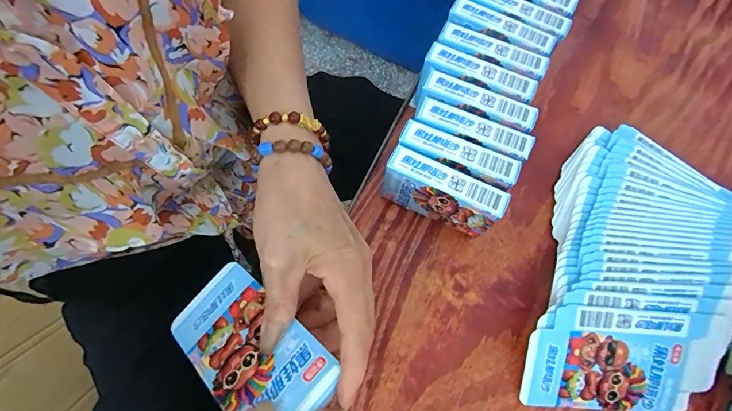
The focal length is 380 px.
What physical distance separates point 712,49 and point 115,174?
58.8cm

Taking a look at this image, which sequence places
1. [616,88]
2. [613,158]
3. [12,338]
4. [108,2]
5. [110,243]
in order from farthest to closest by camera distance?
[12,338]
[616,88]
[613,158]
[110,243]
[108,2]

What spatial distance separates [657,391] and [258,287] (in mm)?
310

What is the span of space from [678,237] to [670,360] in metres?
0.095

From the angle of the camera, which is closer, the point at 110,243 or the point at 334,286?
the point at 334,286

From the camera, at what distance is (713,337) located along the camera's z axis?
28.5 cm

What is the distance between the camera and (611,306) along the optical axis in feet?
0.921

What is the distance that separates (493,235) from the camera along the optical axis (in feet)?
1.104

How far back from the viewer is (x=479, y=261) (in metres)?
0.327

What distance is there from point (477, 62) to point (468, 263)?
0.169 m

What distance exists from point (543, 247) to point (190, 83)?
310mm

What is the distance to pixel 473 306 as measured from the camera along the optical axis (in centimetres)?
31.5

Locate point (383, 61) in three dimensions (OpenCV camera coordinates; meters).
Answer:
(0.053, -0.437, 1.142)

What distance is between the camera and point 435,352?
0.303m

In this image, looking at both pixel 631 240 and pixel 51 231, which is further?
pixel 631 240

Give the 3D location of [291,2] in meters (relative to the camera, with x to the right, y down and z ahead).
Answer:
(-0.058, -0.159, 0.295)

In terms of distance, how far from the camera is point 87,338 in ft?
1.318

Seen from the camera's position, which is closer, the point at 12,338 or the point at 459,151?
the point at 459,151

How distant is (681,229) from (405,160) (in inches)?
9.07

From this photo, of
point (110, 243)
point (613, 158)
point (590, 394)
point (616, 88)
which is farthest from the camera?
point (616, 88)

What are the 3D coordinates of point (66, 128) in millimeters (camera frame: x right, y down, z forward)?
(-162, -42, 203)

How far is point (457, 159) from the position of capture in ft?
0.936

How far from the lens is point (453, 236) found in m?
0.334
